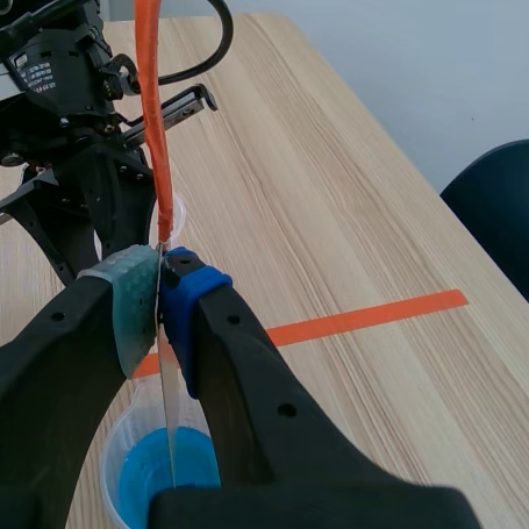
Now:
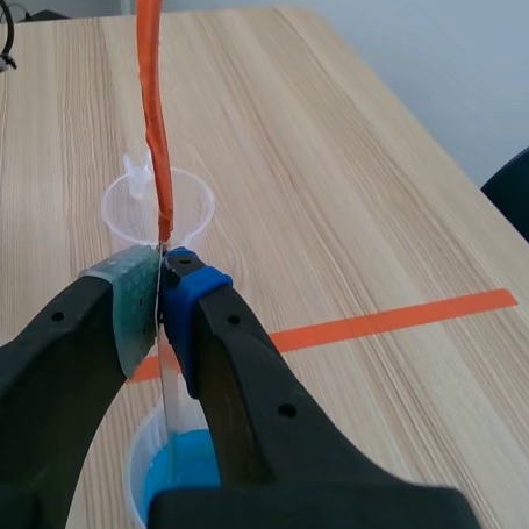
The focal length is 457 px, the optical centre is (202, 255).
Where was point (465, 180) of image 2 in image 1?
[426, 186]
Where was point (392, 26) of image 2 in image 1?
[362, 32]
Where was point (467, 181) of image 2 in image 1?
[428, 187]
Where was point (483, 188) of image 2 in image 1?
[441, 194]
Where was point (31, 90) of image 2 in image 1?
hidden
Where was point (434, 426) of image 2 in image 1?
[388, 417]
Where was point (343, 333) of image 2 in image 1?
[307, 333]
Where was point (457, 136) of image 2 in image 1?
[425, 138]
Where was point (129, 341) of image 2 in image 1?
on the gripper
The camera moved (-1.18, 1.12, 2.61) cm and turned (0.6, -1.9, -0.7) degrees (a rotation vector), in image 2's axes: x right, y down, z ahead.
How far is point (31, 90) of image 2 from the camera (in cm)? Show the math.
Same point in image 1: hidden, so can't triangulate
Depth by eye: about 63.8 cm
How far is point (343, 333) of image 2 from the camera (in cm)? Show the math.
Same point in image 1: (307, 333)
Lens distortion: small
Corrected for the turn = (307, 333) rotated by (-0.6, 1.9, 0.7) degrees = (322, 340)
Parallax in x = 322 - 343 = -21 px
Pixels from centre = 322 - 202 = 120 px
Depth = (focal length * move right - pixels from centre * move ahead) / parallax = (457 * (-1.18) - 120 * 2.61) / (-21) = (-539.26 - 313.2) / (-21) = -852.46 / (-21) = 40.6 cm
